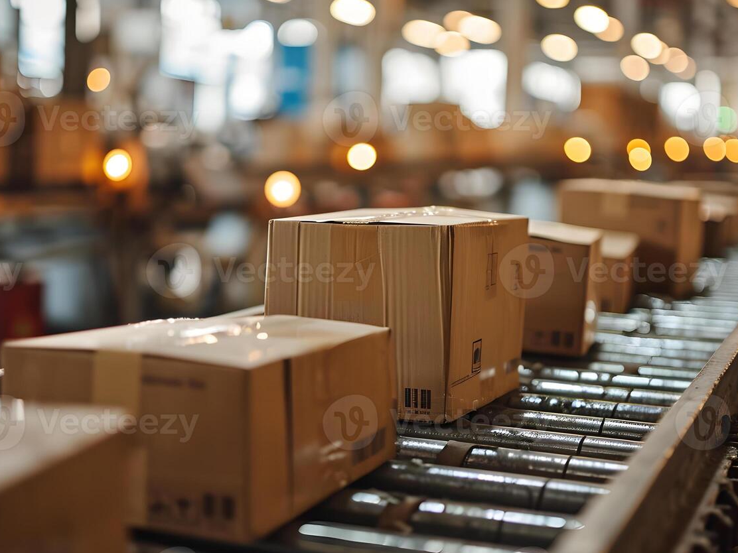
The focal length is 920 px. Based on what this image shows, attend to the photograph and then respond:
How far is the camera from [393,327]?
236 centimetres

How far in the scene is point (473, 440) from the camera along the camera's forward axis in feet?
7.50

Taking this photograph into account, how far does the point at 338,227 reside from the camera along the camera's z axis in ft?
7.75

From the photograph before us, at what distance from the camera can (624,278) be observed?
4.19 metres

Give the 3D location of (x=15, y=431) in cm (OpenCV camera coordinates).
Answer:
(-48, 21, 125)

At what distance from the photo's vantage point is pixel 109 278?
7835mm

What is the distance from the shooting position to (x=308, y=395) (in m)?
1.78

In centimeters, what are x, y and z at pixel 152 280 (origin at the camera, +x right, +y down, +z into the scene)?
(-196, 4, 837)

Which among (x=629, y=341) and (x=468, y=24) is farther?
(x=468, y=24)

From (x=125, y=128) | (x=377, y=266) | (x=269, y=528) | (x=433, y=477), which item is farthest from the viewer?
(x=125, y=128)

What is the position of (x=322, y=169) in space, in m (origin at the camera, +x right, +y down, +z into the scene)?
(-0.46, -1.07, 9.17)

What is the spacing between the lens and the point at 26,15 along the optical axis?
14.9m

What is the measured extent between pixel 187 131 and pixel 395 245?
8136 millimetres

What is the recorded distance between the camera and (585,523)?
4.14ft

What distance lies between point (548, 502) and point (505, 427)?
51 centimetres

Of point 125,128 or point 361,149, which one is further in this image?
point 361,149

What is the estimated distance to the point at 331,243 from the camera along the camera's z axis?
237 centimetres

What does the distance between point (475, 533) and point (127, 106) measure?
9.46 meters

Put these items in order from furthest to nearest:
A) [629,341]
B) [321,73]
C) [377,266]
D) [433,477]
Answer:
[321,73], [629,341], [377,266], [433,477]

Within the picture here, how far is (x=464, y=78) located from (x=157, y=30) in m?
16.9

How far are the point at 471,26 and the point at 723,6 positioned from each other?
201 inches

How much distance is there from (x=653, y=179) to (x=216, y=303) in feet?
22.5

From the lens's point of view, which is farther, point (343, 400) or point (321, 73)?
point (321, 73)
